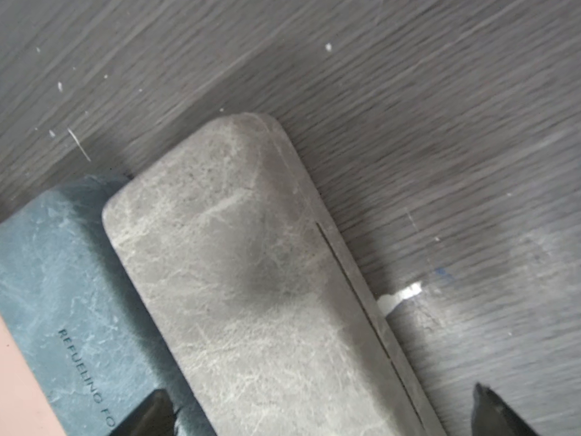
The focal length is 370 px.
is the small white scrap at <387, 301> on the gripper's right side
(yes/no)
Yes.
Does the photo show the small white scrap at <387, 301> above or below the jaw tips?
Above.
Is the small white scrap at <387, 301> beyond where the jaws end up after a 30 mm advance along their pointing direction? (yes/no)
Yes.
